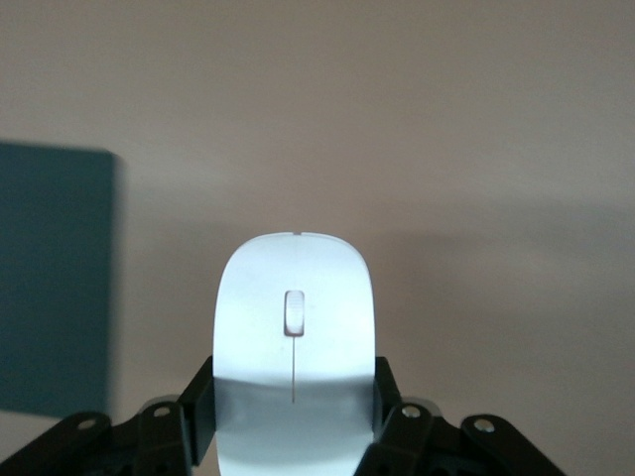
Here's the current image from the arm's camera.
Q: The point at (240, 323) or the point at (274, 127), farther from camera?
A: The farther one is the point at (274, 127).
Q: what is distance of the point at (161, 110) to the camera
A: Somewhere near 26cm.
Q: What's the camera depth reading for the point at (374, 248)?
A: 26cm.
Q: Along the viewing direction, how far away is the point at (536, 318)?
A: I'd estimate 26cm.
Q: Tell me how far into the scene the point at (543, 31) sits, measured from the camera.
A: About 24cm.
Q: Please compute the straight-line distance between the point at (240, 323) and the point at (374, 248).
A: They're about 15cm apart.
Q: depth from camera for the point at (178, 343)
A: 28cm, roughly.
